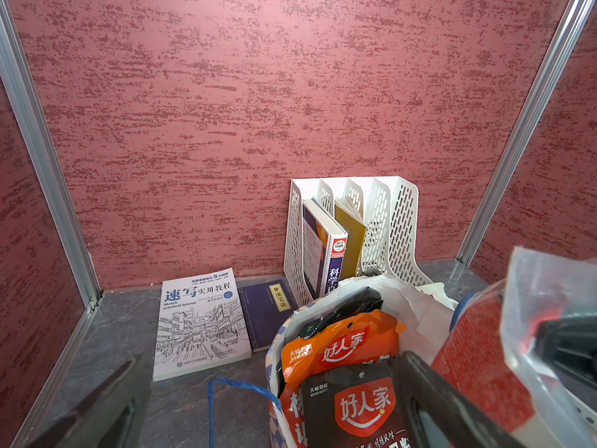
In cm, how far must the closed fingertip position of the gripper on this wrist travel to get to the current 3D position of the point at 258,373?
46.2

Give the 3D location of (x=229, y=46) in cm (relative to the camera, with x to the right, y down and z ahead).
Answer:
(-13.8, -32.8, 48.3)

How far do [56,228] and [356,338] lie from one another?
64.4 cm

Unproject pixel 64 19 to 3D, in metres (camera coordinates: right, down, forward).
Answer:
(-0.402, -0.330, 0.389)

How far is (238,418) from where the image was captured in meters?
0.422

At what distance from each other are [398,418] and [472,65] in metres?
0.740

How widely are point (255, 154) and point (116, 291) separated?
19.30 inches

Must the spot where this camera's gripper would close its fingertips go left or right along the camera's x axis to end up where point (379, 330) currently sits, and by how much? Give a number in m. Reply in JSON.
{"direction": "right", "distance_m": 0.117}

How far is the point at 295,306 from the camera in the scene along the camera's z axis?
0.641 m

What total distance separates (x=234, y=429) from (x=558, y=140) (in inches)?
38.96

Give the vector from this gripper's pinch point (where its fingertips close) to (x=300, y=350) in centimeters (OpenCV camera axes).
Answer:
(1.1, 8.0, 18.3)

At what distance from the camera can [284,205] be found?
687 millimetres

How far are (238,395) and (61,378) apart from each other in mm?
333

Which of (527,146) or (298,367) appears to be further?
(527,146)

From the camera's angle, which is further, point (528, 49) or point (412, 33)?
point (528, 49)

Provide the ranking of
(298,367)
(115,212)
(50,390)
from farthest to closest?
(115,212)
(50,390)
(298,367)

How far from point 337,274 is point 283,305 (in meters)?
0.195

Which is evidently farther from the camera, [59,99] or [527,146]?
[527,146]

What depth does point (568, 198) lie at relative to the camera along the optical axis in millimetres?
717

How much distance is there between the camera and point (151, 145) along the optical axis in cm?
51.9

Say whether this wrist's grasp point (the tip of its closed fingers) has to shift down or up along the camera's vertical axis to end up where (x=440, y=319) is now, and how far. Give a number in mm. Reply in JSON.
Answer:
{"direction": "down", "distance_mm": 60}

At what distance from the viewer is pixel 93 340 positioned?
493mm

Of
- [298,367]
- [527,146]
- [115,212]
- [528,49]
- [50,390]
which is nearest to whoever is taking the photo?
[298,367]

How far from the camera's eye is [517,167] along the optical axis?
820 mm

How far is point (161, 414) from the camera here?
1.332ft

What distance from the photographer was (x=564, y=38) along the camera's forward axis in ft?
2.252

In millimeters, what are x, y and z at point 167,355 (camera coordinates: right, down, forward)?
(-264, 246, 480)
